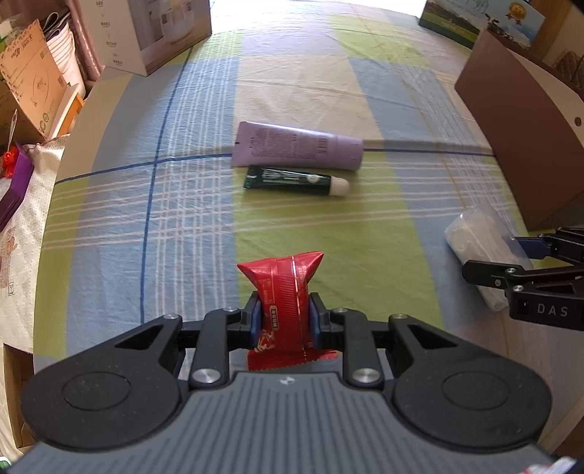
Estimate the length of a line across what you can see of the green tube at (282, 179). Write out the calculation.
Physical size ≈ 8.3 cm
Edges: (246, 177), (348, 185)
Size in pixels = sqrt((348 - 246)^2 + (185 - 177)^2) = 102 px
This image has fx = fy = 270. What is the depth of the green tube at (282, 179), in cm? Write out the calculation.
Distance = focal length * physical size / size in pixels = 270 * 8.3 / 102 = 22.0 cm
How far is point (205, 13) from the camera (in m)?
0.282
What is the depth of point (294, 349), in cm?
13.5
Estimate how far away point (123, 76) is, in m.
0.279
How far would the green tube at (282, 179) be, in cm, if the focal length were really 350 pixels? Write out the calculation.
Distance = focal length * physical size / size in pixels = 350 * 8.3 / 102 = 28.5 cm
